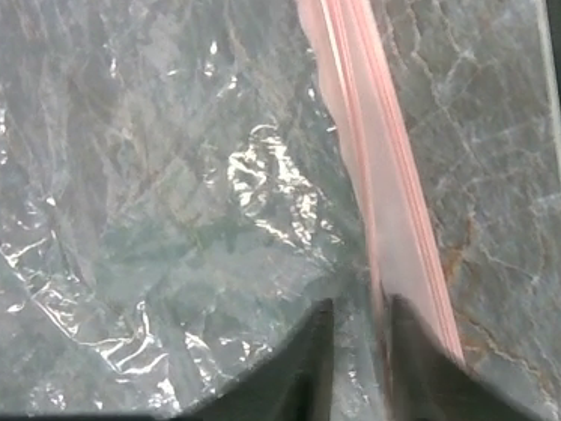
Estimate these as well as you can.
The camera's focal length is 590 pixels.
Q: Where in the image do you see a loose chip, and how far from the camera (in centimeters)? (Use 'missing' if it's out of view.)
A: missing
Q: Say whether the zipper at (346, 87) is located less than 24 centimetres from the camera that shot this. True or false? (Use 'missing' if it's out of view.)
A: true
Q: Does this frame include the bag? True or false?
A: true
